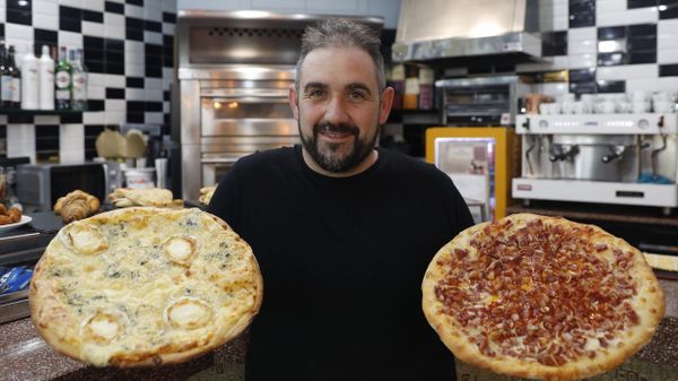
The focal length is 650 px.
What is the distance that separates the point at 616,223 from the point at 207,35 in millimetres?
3352

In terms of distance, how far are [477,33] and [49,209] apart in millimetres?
3379

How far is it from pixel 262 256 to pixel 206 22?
3.69 metres

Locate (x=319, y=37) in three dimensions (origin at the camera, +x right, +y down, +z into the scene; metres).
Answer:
(-0.05, -0.41, 1.73)

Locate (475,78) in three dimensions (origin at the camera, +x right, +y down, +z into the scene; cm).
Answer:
(113, -93, 538)

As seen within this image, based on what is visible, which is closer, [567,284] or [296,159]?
[567,284]

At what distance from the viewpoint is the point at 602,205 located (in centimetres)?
454

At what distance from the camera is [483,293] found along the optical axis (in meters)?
1.54

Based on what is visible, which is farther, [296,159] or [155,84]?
[155,84]

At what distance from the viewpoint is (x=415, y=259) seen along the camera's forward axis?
5.78ft

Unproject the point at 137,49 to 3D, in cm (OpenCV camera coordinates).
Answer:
(-169, -119, 545)

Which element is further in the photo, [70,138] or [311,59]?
[70,138]

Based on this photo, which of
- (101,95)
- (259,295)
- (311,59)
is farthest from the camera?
(101,95)

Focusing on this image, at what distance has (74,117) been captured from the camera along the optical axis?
497 cm

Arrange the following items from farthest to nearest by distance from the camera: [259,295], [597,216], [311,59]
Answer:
[597,216] > [311,59] > [259,295]

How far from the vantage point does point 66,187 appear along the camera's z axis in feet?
14.2

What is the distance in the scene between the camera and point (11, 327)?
1.74m

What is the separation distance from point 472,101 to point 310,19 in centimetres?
148

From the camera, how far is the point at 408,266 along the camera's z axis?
1750 mm

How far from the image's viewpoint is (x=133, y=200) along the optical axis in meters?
2.74

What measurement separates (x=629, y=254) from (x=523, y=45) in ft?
11.8

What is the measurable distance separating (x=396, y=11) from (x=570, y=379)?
5042 mm

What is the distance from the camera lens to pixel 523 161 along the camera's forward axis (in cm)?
480
